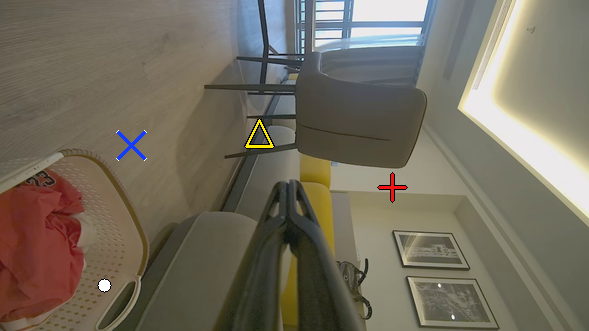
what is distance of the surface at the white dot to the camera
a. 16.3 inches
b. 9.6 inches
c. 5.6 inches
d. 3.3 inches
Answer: a.
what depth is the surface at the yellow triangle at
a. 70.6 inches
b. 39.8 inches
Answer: a.
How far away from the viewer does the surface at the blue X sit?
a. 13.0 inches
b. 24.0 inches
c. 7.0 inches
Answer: b.
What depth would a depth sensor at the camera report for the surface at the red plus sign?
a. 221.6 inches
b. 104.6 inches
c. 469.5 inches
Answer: b.
